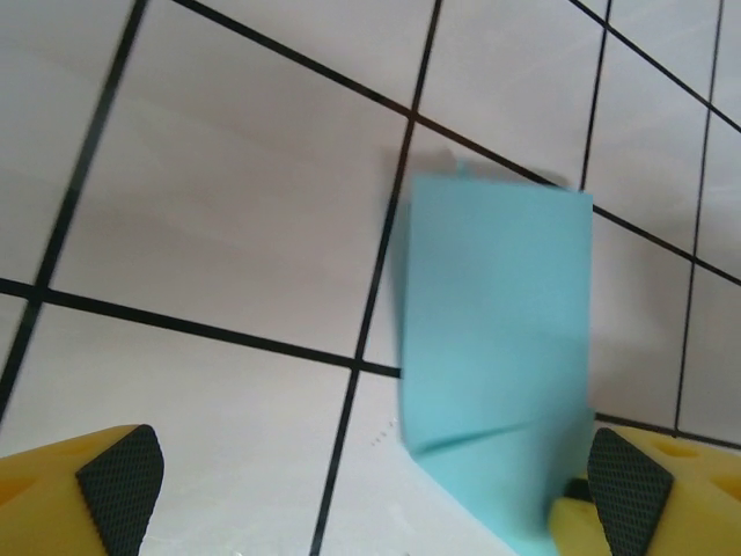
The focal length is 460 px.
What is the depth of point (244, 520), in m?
0.145
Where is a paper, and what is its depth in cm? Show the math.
Pixel: (498, 336)
Edges: (494, 181), (495, 534)
Size in the image = √((495 − 494)² + (534 − 181)²) = 353 px
Actual size ≈ 14.9 cm
Depth = focal length × actual size / size in the image = 460 × 14.9 / 353 = 19.4 cm
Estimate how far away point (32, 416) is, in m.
0.122
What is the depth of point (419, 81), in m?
0.184
